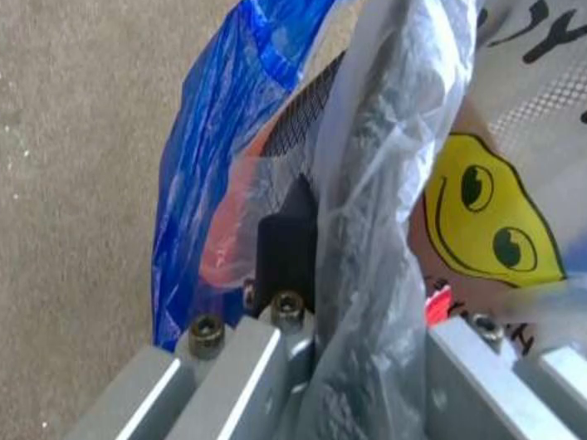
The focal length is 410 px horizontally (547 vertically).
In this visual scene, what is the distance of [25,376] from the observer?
348 mm

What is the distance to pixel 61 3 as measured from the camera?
408 mm

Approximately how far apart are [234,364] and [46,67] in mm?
412

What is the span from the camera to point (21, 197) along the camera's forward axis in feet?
1.198

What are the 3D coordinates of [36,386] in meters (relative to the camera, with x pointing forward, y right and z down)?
(0.351, -0.228, 0.111)

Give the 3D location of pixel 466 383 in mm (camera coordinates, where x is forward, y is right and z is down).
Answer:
(82, 34, 24)

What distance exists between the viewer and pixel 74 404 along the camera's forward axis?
1.195 feet

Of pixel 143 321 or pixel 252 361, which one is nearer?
pixel 252 361

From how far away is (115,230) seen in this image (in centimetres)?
40.5

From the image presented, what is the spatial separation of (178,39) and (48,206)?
0.675ft

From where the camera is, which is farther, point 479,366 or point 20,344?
point 20,344

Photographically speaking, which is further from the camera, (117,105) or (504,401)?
(117,105)

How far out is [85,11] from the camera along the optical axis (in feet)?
1.380

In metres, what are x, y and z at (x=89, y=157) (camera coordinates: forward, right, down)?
(0.401, -0.208, -0.048)

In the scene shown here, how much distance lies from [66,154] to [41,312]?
0.116 metres

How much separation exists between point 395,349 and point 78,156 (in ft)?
1.293

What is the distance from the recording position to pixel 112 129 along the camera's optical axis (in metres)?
0.418

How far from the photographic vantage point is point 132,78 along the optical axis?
0.436 m

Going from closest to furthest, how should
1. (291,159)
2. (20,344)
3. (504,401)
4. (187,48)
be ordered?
(504,401), (291,159), (20,344), (187,48)

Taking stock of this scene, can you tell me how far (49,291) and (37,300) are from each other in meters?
0.011

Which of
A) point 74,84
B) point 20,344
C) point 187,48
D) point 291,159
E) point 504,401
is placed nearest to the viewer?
point 504,401

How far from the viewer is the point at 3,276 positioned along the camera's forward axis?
35.0 cm

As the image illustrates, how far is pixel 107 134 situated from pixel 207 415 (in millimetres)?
398
